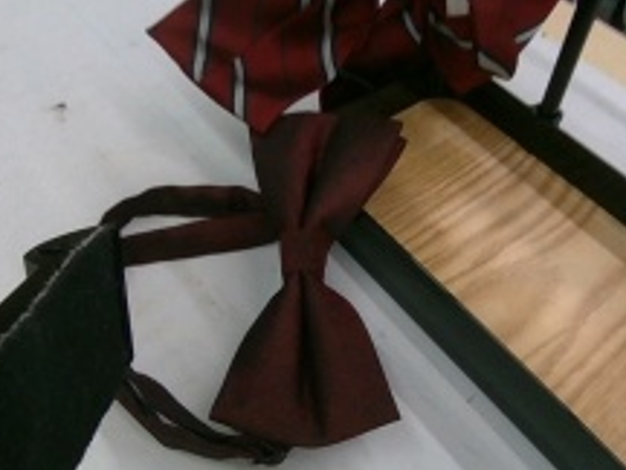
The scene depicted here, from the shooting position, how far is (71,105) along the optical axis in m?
0.302

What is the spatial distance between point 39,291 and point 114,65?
0.907ft

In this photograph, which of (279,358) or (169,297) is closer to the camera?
(279,358)

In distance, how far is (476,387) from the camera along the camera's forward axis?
0.222m

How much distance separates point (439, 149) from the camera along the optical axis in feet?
0.918

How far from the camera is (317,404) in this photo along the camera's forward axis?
196mm

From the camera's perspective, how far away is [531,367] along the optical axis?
8.52 inches

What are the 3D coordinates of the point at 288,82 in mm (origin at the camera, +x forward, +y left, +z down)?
(248, 10, -60)

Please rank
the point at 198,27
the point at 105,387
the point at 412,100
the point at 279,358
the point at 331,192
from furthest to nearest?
1. the point at 412,100
2. the point at 198,27
3. the point at 331,192
4. the point at 279,358
5. the point at 105,387

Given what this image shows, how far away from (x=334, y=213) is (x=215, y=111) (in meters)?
0.113

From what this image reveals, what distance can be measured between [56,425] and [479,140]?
9.56 inches

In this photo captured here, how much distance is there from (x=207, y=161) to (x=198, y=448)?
0.429ft

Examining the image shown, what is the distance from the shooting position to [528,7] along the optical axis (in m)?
0.234

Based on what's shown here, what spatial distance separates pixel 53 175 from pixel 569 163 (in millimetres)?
221

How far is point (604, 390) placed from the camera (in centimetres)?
21.2

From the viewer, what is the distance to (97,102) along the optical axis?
0.999 feet

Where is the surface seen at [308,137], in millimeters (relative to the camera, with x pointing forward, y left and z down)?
(234, 2, -36)

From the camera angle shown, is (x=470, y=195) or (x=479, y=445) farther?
(x=470, y=195)

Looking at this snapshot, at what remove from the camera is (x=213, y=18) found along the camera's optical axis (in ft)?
0.796

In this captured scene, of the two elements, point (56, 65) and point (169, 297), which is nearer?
point (169, 297)

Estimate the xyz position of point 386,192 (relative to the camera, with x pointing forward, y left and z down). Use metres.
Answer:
(0.263, -0.031, -0.018)

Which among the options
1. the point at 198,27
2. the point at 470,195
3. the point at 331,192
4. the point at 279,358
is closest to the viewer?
the point at 279,358
